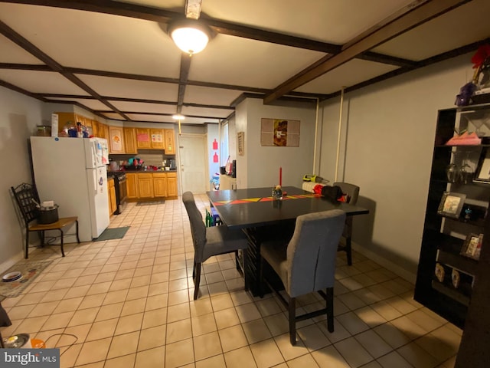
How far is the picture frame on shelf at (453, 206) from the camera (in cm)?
170.0
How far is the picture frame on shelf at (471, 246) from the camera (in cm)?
160.0
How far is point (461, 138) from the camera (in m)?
1.564
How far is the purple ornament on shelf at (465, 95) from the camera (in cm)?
154.9
